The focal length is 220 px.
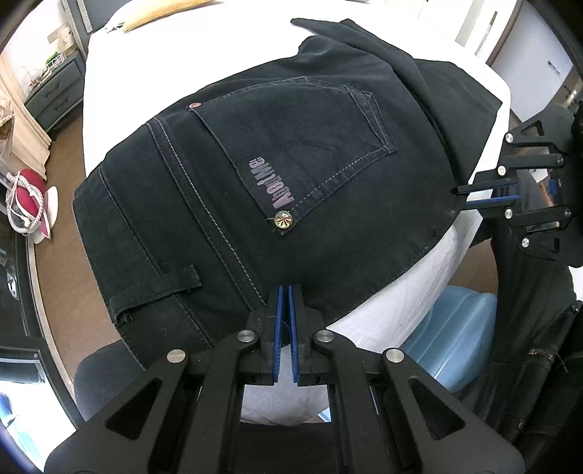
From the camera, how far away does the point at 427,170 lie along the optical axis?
143 mm

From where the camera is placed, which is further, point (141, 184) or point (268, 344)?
point (141, 184)

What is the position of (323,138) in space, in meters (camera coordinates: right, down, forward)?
(0.026, -0.065, 0.137)

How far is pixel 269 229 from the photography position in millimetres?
122

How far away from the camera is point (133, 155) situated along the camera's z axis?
0.111m

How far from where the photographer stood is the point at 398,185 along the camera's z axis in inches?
5.46

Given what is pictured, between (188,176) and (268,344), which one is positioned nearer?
(268,344)

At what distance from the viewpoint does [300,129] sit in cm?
13.4

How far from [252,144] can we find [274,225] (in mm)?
51

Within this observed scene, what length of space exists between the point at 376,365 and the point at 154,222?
0.409 feet

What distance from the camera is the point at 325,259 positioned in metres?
0.128

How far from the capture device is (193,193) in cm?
11.4

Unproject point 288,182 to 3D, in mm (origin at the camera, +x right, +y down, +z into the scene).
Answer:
(2, -31, 126)

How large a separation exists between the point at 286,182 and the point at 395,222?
7.7 centimetres

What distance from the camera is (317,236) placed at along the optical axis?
5.00 inches

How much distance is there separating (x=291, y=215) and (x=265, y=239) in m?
0.020

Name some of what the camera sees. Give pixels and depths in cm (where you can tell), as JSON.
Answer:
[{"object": "white bed", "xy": [109, 73]}, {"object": "black pants", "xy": [291, 175], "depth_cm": 12.8}]
